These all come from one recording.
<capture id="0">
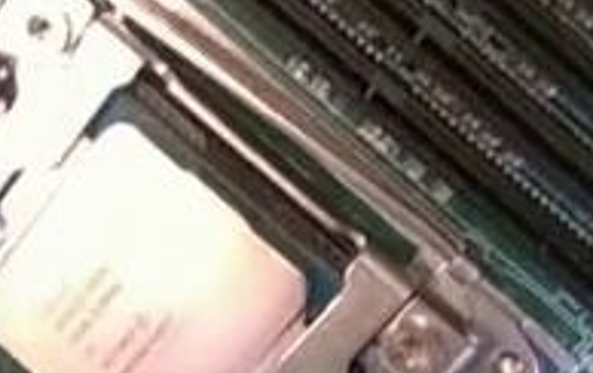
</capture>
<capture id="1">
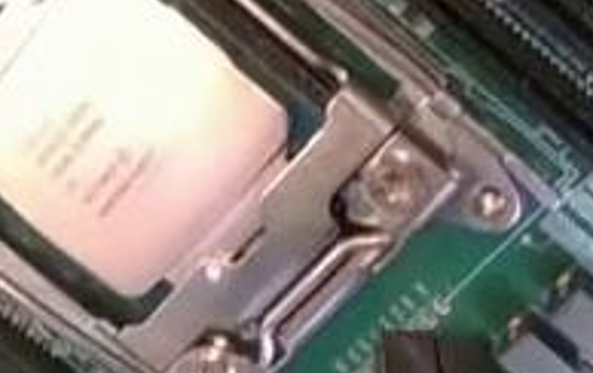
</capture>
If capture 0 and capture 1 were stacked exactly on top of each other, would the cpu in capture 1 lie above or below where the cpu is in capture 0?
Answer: Above
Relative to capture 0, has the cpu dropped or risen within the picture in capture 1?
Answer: Risen
